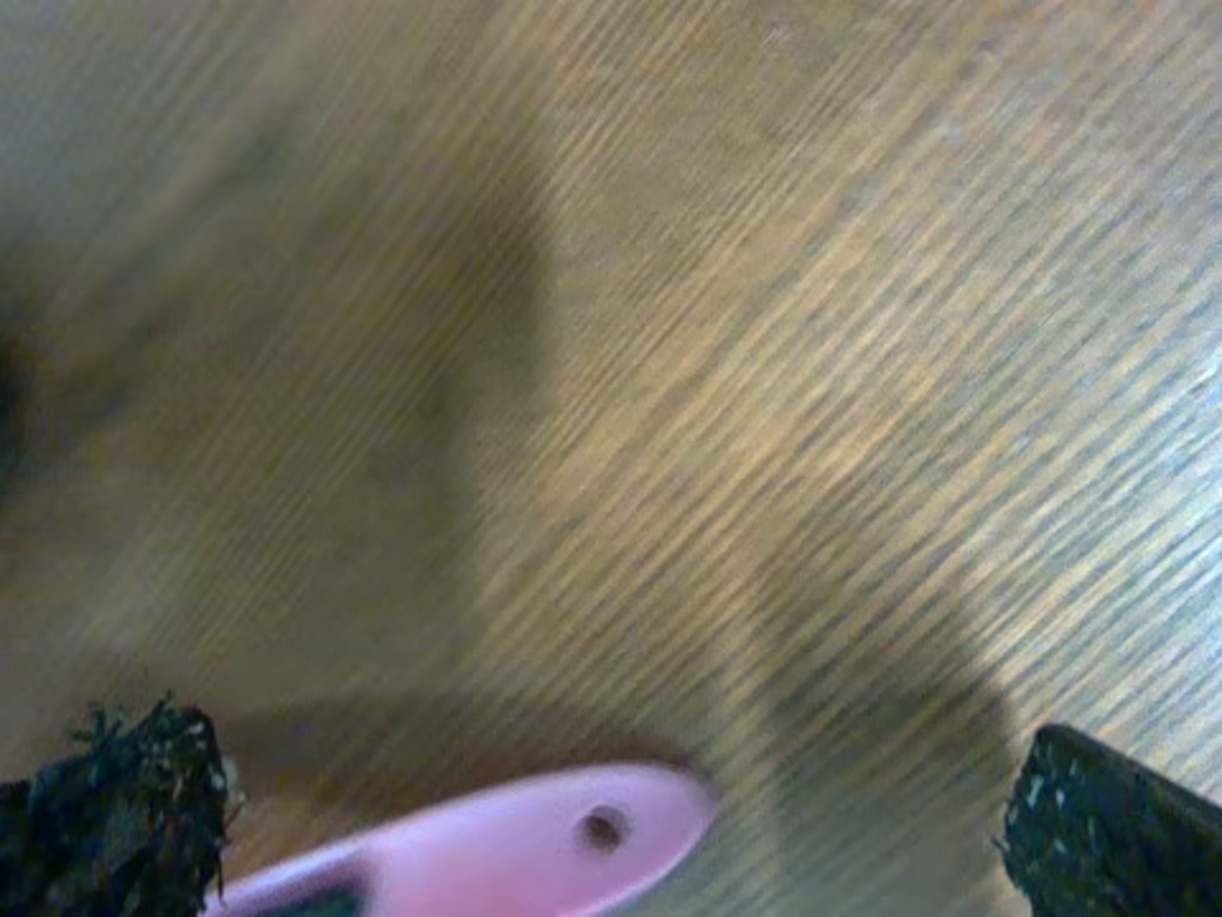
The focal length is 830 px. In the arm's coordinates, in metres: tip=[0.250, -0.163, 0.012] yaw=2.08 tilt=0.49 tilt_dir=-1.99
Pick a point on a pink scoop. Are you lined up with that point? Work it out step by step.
Pink scoop: pixel (553, 844)
Spot straight below the gripper: (677, 700)
Error right in the image ≈ -0.019 m
Error up in the image ≈ -0.023 m
Image right, in the arm's axes = (cos(yaw), sin(yaw)) = (cos(2.08), sin(2.08)) = (-0.487, 0.873)
Image up, in the arm's axes = (-sin(yaw), cos(yaw)) = (-0.873, -0.487)
Move = error right * image right + error up * image up = -0.019 * (-0.487, 0.873) + (-0.023) * (-0.873, -0.487) = (0.029, -0.005) m
Target = tip + move = (0.250, -0.163) + (0.029, -0.005) = (0.279, -0.168) m
Distance to move = sqrt(0.029^2 + (-0.005)^2) = 0.029 m
Lined up (within 0.02 m)? 0.029 >= 0.02, so no
